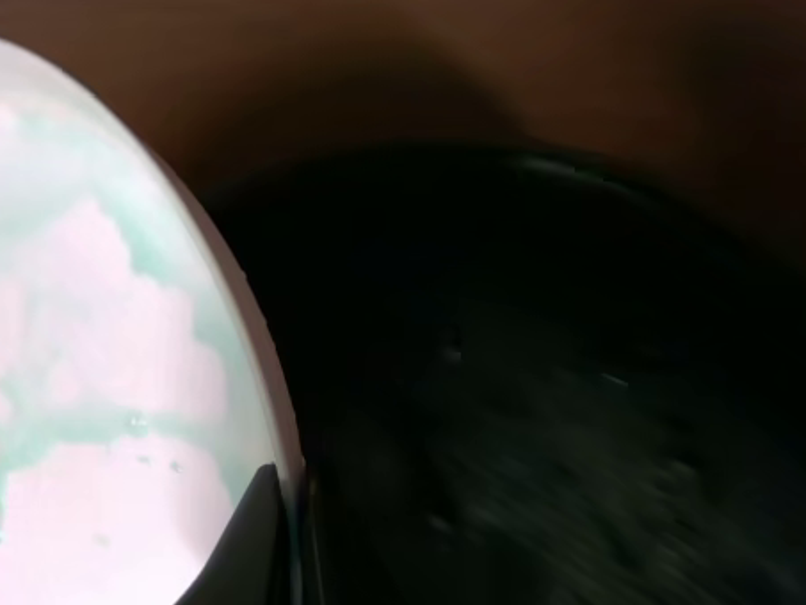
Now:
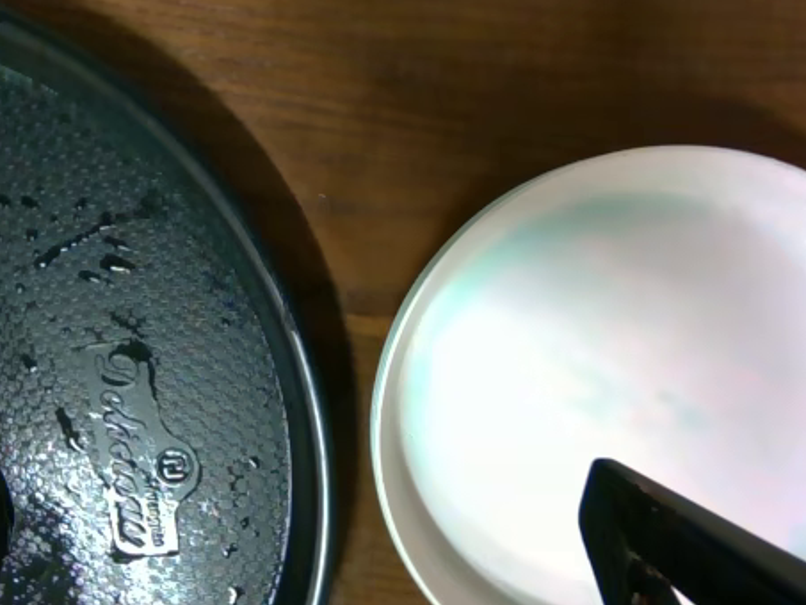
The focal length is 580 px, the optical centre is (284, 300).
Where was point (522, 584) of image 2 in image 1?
out of view
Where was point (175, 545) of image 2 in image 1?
out of view
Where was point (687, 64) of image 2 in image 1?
out of view
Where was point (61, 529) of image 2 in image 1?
out of view
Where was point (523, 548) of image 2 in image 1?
out of view
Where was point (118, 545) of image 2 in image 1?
out of view
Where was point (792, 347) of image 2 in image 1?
out of view
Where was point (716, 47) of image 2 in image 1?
out of view
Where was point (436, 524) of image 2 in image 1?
out of view
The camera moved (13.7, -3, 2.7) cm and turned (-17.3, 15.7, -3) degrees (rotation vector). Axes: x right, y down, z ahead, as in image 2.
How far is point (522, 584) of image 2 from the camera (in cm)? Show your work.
Match in image 1: out of view, so can't triangulate
Depth by eye ≈ 21.6 cm
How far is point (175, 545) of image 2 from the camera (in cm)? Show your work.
Match in image 1: out of view, so can't triangulate
Depth by eye ≈ 22.2 cm
